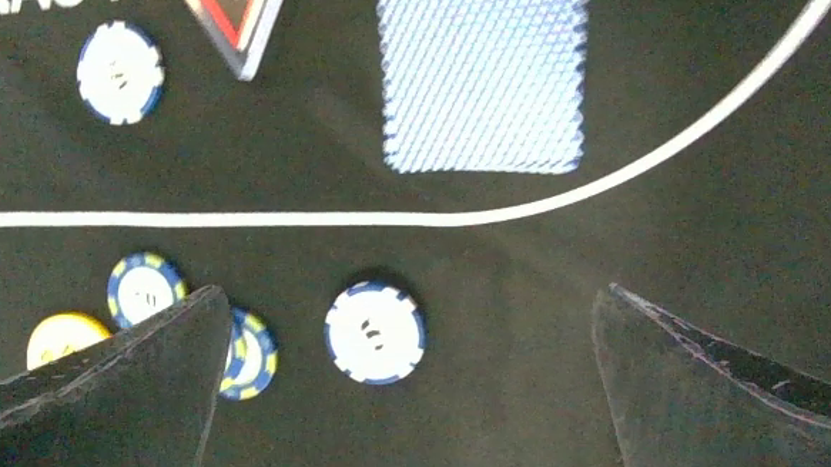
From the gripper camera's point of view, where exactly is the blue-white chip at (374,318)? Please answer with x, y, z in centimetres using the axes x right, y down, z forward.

(-1.5, 3.6, 24.0)

